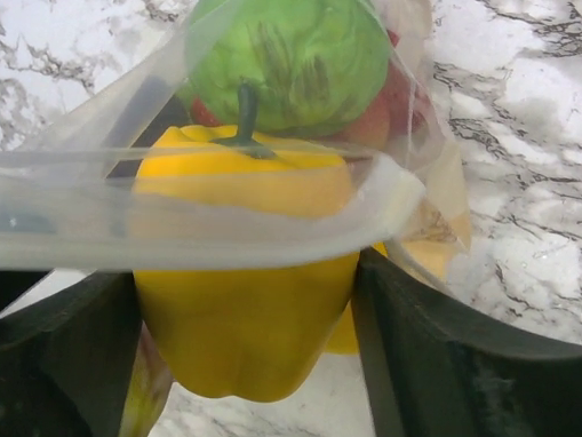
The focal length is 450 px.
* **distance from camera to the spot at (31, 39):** 408 mm
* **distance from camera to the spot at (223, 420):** 301 mm
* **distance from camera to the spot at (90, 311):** 100 mm
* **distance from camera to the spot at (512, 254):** 245 mm
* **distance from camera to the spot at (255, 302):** 124 mm
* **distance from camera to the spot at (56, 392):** 85 mm
